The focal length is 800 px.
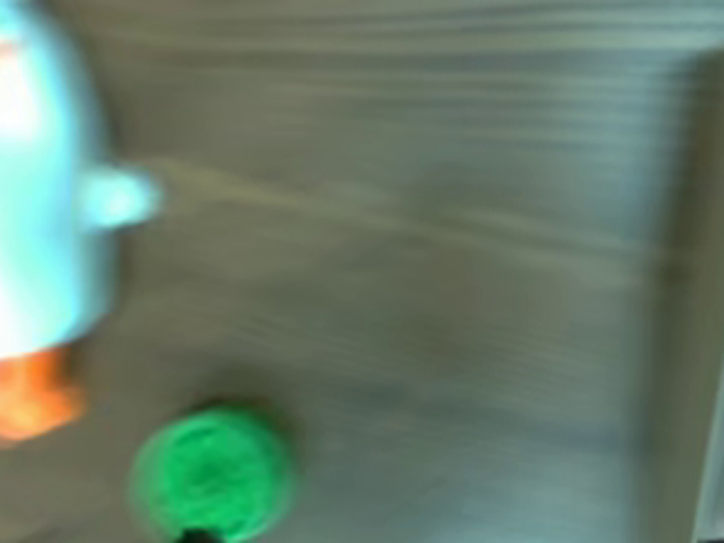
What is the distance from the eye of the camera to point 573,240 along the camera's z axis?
0.940 ft

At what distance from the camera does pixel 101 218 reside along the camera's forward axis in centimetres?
30.4

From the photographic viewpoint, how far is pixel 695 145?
0.27m

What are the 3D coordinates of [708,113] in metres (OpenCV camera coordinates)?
(0.124, -0.057, 0.271)

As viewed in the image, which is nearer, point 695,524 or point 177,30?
point 695,524

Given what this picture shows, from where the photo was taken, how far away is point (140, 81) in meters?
0.32

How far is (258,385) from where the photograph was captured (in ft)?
1.05

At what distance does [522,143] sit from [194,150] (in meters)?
0.12

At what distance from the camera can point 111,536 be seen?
0.34 m

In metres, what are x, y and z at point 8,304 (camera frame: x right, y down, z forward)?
(-0.113, 0.011, 0.274)

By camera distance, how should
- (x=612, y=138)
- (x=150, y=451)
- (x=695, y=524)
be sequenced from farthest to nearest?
(x=150, y=451)
(x=612, y=138)
(x=695, y=524)

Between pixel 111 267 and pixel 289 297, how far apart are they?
0.238 ft

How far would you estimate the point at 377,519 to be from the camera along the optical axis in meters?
0.32

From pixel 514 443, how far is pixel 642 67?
5.81 inches

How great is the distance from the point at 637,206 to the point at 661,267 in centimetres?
2.4

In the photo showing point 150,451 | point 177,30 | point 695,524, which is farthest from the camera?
point 150,451

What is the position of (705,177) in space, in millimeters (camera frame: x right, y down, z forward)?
(123, -34, 271)

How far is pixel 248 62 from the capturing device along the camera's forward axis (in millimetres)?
305

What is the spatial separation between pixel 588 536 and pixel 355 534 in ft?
0.30

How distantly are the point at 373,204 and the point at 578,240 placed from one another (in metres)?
0.08

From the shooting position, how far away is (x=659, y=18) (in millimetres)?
271

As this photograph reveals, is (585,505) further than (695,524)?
Yes

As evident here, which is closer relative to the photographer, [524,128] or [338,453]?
[524,128]
